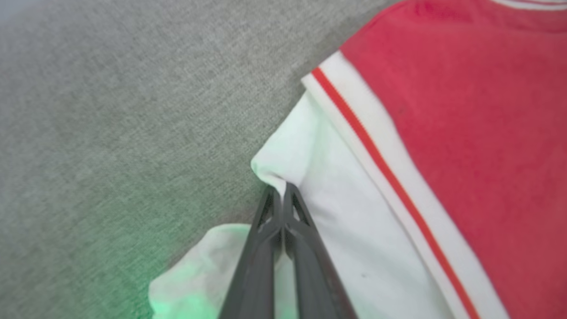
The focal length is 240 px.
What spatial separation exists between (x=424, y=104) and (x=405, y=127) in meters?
0.02

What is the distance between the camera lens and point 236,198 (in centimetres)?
10.0

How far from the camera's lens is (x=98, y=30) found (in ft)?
0.33

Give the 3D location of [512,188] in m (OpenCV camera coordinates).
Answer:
(0.107, 0.014, 0.106)

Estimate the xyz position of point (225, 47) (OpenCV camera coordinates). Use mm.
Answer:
(-27, -51, 106)

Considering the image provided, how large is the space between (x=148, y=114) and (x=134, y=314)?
8.2 centimetres

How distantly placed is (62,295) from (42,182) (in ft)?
0.15

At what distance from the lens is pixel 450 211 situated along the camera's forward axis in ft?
0.35

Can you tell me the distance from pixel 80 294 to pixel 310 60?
0.458ft

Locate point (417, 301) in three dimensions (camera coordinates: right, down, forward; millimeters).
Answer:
(58, 61, 101)

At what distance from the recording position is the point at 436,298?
0.10m

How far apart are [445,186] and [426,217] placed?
0.058ft

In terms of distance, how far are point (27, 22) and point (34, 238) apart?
0.10 meters

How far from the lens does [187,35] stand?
105mm

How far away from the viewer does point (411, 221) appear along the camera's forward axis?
105 mm

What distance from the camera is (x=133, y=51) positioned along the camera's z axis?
10.1 cm

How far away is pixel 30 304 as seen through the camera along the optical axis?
0.293 ft

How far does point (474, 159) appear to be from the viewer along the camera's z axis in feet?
0.36
